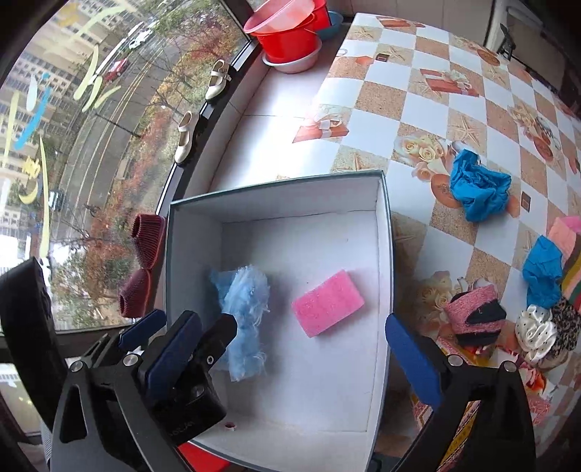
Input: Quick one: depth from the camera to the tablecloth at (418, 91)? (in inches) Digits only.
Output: 8.9
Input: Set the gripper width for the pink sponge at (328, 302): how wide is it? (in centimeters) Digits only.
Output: 4.3
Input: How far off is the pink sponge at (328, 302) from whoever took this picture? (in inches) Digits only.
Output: 8.7
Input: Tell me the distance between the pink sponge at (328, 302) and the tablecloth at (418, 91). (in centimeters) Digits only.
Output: 31.7
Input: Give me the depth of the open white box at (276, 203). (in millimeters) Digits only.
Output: 217
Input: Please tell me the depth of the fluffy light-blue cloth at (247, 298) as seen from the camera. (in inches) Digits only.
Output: 8.7
